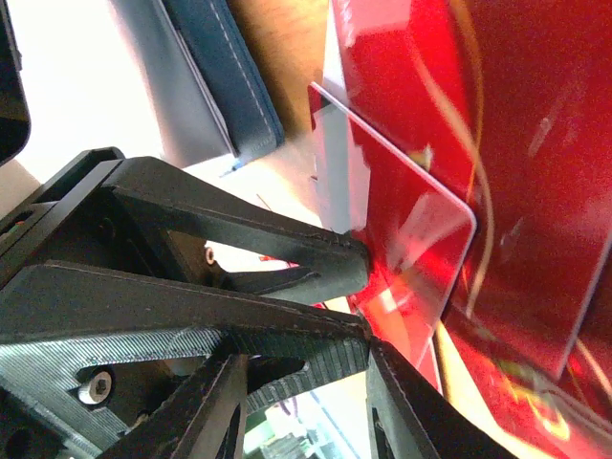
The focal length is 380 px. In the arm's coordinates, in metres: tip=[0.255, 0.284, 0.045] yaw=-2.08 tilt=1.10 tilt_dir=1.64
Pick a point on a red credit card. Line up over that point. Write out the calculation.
Red credit card: at (415, 227)
Going straight down, the gripper lands at: (305, 360)
Offset right in the image ≈ -0.006 m (as if seen from straight overhead; perspective puts the point's pixel right of the landing spot)
Offset up in the image ≈ 0.029 m
Image right, in the arm's axes = (cos(yaw), sin(yaw)) = (cos(-2.08), sin(-2.08)) = (-0.487, -0.873)
Image up, in the arm's axes = (-sin(yaw), cos(yaw)) = (0.873, -0.487)
Move = offset right × image right + offset up × image up = -0.006 × (-0.487, -0.873) + 0.029 × (0.873, -0.487) = (0.028, -0.009) m
Goal = tip + move = (0.255, 0.284) + (0.028, -0.009) = (0.283, 0.275) m
Distance to move = √(0.028² + (-0.009)²) = 0.029 m
Lined up to begin with (within 0.02 m)? 0.029 ≥ 0.02, so no
